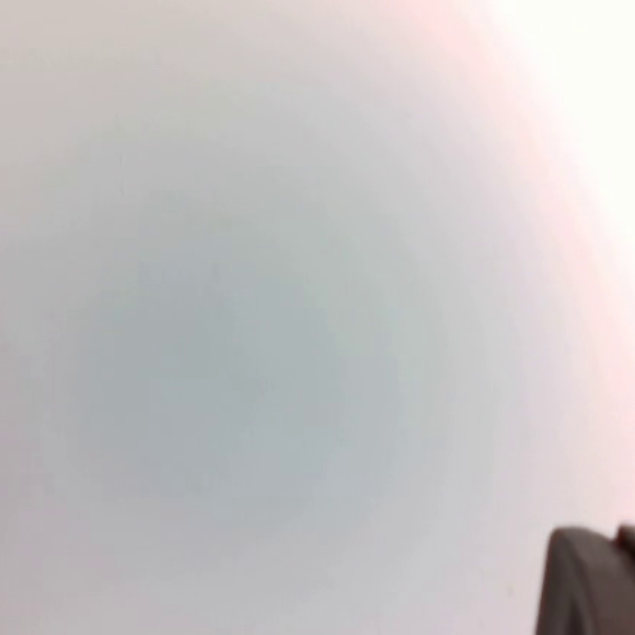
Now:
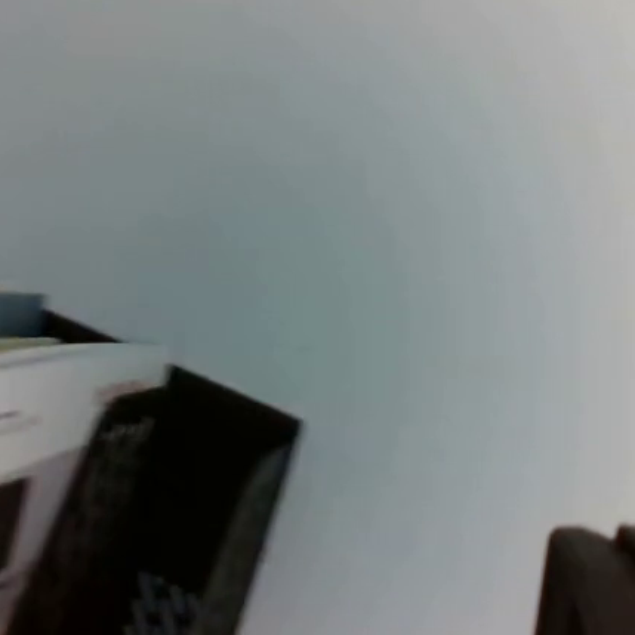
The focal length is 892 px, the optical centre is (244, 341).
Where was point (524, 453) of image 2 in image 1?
[189, 153]
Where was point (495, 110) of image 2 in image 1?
out of view
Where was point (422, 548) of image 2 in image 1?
[121, 255]
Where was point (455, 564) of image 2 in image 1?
[150, 261]
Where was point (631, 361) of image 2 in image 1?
[257, 57]
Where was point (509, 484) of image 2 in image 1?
[182, 182]
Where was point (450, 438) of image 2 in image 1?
[126, 154]
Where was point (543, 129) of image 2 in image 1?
out of view
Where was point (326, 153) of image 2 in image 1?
out of view
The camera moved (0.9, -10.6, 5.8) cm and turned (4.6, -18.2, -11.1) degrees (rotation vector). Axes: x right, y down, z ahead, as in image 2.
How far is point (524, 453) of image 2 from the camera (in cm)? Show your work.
Same point in image 1: (189, 153)
Lens distortion: small
Without the rotation = (189, 153) rotated by (-4.6, 18.2, 11.1) degrees = (506, 242)
Shift in y = 242 - 453 = -211 px
Pixels from centre = 242 - 341 = -99 px
Depth = (focal length · move down - pixels from centre · move ahead) / shift = (892 · (-10.6) - (-99) · 5.8) / (-211) = (-9455.2 - (-574.2)) / (-211) = -8881 / (-211) = 42.1 cm
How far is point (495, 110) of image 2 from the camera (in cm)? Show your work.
Same point in image 1: out of view, so can't triangulate
Depth by eye ≈ 43.6 cm
